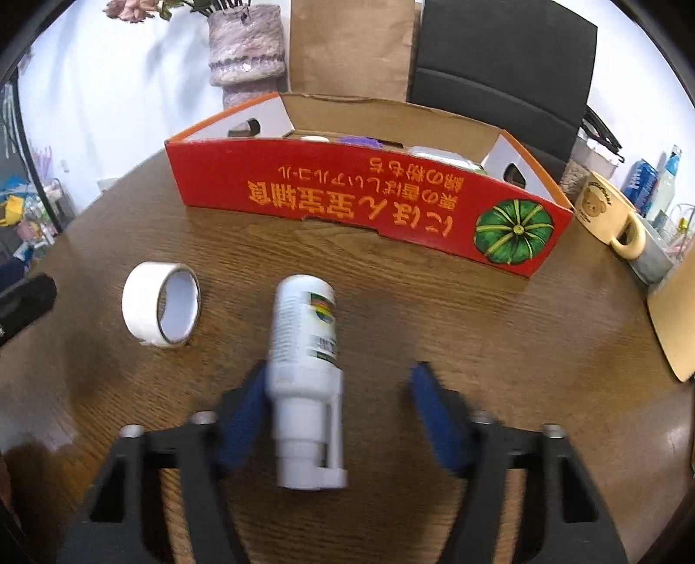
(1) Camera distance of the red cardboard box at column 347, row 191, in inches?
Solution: 6.6 in
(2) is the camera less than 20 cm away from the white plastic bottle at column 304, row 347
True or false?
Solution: true
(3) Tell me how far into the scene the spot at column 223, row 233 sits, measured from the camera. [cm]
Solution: 19.1 cm
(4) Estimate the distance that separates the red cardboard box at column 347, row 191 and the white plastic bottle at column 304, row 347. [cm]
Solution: 11.2 cm
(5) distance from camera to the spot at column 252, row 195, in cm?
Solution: 19.0 cm
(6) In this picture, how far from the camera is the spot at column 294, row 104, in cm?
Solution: 30.9 cm
